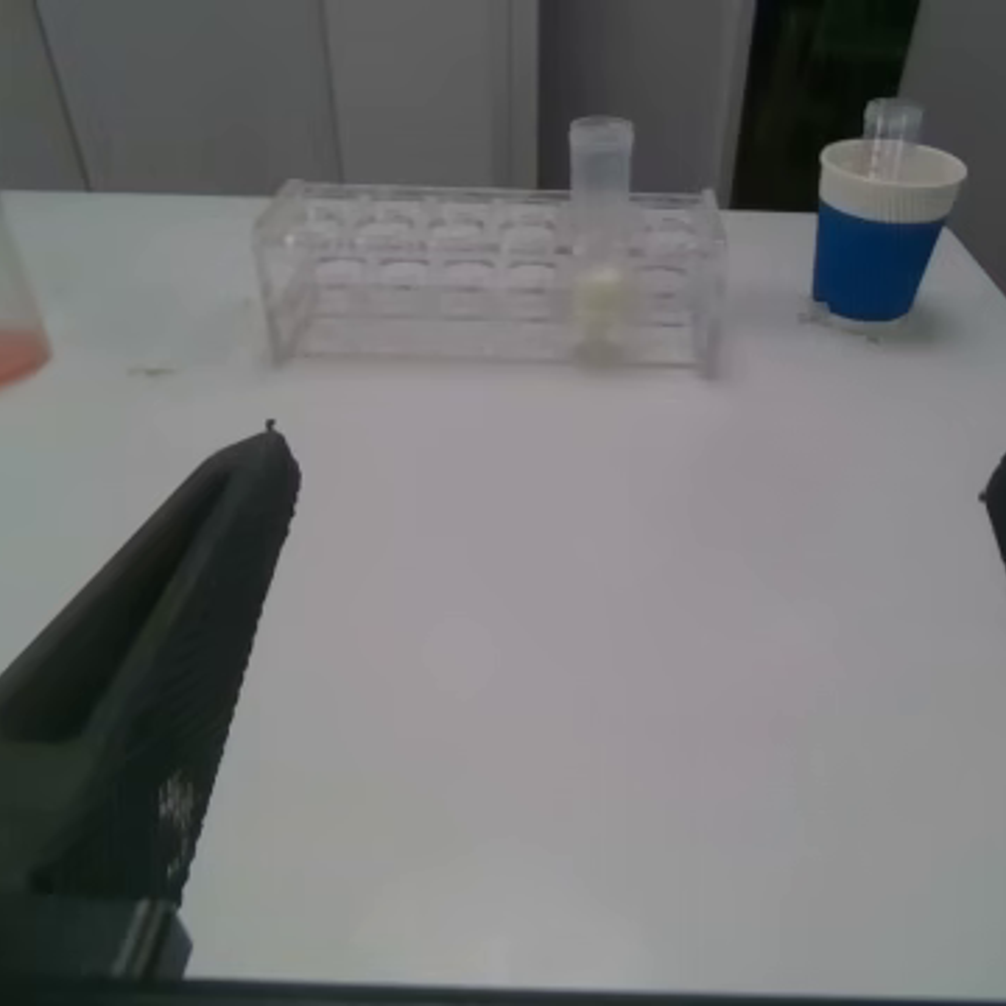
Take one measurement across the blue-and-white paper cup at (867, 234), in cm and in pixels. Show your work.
Physical size ≈ 6.3 cm
Endpoints: (818, 230), (935, 240)
Apparent size = √((935 - 818)² + (240 - 230)²) = 117 px
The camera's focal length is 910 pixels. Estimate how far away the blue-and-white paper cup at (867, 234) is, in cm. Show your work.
Distance from the camera = focal length × physical size / apparent size = 910 × 6.3 / 117 = 49.0 cm
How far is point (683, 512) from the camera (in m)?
0.398
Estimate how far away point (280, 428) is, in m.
0.441
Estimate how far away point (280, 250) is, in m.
0.457
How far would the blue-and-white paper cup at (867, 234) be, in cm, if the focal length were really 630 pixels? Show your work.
Distance from the camera = focal length × physical size / apparent size = 630 × 6.3 / 117 = 33.9 cm
